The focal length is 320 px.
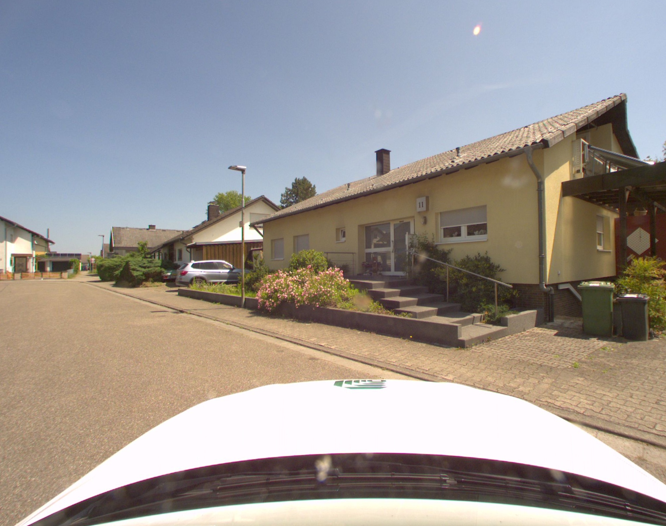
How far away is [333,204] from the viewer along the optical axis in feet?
45.4

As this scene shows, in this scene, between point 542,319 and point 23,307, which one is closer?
point 542,319

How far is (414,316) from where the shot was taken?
20.5ft

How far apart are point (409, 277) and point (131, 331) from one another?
7.06 metres

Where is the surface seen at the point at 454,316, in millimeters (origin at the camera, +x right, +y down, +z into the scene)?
(2569, 1109, 6611)

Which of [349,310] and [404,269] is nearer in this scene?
[349,310]

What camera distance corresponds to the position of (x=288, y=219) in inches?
704

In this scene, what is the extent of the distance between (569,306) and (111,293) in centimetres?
2131

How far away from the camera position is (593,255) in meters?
9.38

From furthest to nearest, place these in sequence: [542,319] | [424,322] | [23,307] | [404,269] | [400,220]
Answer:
1. [23,307]
2. [400,220]
3. [404,269]
4. [542,319]
5. [424,322]

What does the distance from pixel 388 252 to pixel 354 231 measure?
1772 mm

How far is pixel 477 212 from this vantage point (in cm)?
887

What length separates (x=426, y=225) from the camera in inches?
399

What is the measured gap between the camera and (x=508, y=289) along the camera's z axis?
310 inches

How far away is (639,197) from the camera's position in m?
8.06

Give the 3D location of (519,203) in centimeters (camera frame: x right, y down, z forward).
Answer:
(473, -148, 777)

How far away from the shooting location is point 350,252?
13272 millimetres

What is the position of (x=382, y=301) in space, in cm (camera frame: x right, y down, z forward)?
(121, 92, 766)

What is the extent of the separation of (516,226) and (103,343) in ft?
30.9

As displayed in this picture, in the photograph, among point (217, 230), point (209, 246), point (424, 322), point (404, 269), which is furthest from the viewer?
point (217, 230)

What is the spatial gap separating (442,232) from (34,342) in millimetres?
10058

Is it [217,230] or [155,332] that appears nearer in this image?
[155,332]

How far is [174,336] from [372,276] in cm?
606
